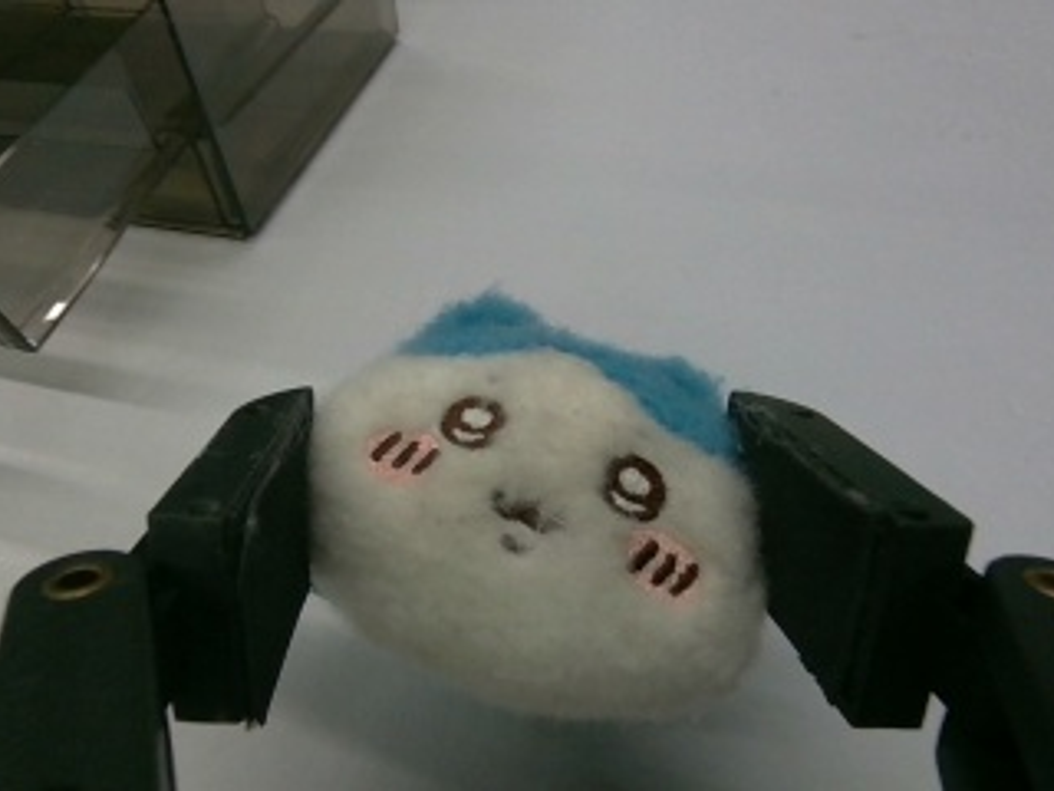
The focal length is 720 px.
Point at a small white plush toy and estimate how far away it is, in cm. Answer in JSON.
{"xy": [535, 532], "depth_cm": 7.4}
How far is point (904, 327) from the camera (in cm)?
17.3
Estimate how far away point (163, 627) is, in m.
0.066
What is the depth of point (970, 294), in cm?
17.8
